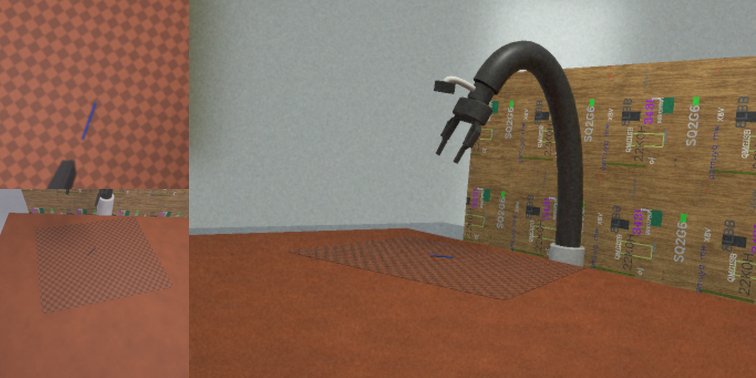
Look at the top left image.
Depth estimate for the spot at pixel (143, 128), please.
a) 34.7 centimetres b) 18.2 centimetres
a

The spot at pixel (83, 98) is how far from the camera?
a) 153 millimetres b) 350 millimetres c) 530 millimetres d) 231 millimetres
b

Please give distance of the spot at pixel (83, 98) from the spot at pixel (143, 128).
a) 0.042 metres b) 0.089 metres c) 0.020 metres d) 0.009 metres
b

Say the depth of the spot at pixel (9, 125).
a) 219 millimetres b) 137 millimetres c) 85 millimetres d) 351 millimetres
d

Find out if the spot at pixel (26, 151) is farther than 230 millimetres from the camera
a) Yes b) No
a

